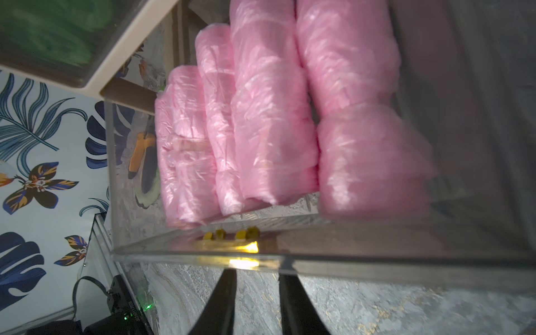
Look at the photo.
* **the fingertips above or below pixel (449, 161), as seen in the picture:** below
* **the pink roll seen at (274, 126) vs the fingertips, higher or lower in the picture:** higher
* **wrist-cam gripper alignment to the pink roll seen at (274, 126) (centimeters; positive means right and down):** (0.6, -6.5)
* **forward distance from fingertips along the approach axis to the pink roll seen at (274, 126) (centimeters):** 1.7
